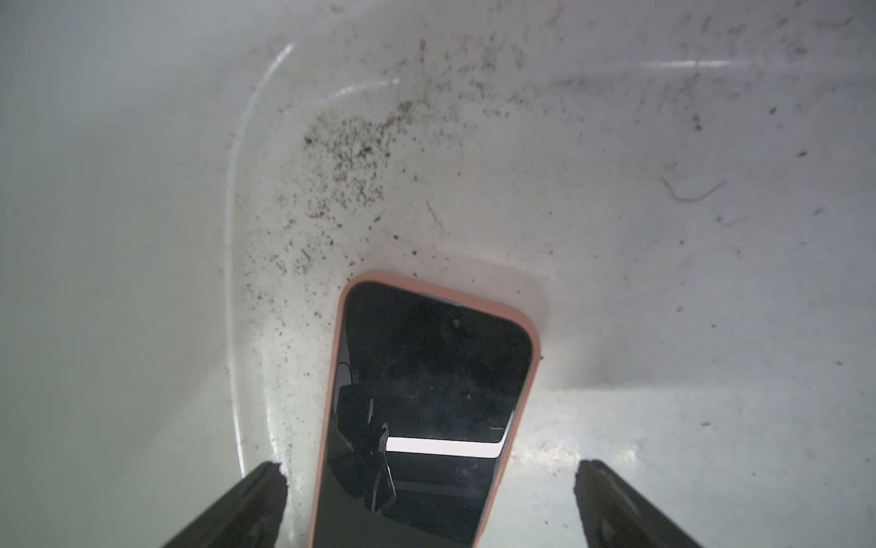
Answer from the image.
Question: is the pink-cased phone more right than the gripper fingers
Yes or no?
Answer: no

Question: Measure how far the pink-cased phone sits above or below the gripper's centerline in the wrist view. (Unit: inches)
Answer: It's 1.5 inches up.

Question: Tool tip moves 0.84 inches along its heading. Still short of the pink-cased phone afterwards? Yes or no?
Answer: yes

